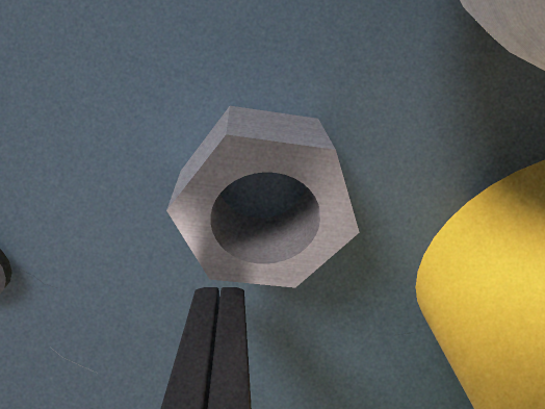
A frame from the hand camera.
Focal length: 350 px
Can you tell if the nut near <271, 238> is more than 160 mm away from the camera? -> No
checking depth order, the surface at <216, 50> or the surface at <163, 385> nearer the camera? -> Between the surface at <216, 50> and the surface at <163, 385>, the lens is nearest to the surface at <216, 50>.
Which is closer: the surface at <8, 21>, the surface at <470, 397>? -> Comparing how far the surface at <8, 21> and the surface at <470, 397> are from the camera, the nearer is the surface at <8, 21>.
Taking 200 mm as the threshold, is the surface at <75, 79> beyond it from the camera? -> No
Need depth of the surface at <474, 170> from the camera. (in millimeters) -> From the viewpoint of this photo, the surface at <474, 170> is 100 mm away.
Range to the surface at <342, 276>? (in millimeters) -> In camera coordinates, the surface at <342, 276> has a depth of 118 mm.
